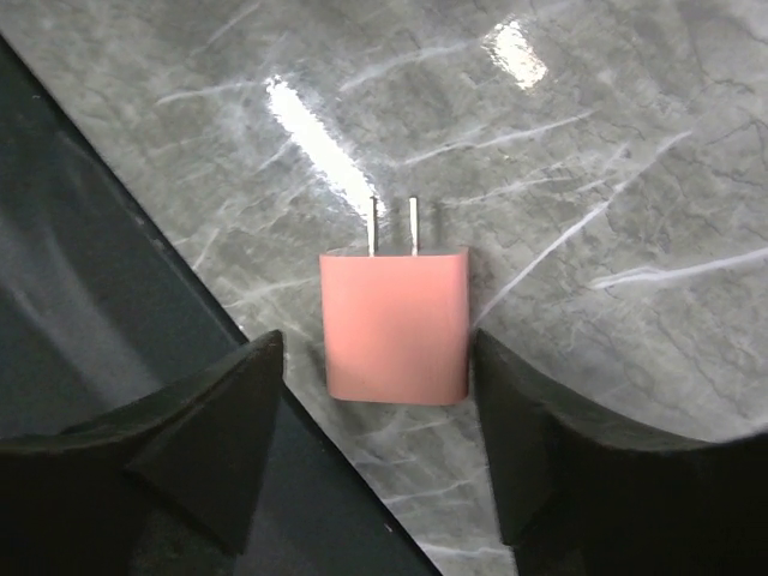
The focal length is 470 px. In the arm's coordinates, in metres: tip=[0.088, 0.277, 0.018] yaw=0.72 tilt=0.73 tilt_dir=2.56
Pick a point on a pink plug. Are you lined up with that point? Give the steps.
Pink plug: pixel (394, 324)
Where the gripper would land if it went straight down: (376, 343)
Error right in the picture ≈ 0.009 m
Error up in the picture ≈ 0.010 m
Picture right, in the arm's axes = (cos(yaw), sin(yaw)) = (cos(0.72), sin(0.72)) = (0.752, 0.659)
Picture up, in the arm's axes = (-sin(yaw), cos(yaw)) = (-0.659, 0.752)
Move = error right * picture right + error up * picture up = 0.009 * (0.752, 0.659) + 0.010 * (-0.659, 0.752) = (0.000, 0.013) m
Goal = tip + move = (0.088, 0.277) + (0.000, 0.013) = (0.088, 0.290) m
Length of the move = sqrt(0.000^2 + 0.013^2) = 0.013 m
Lined up (within 0.02 m)? 0.013 < 0.02, so yes
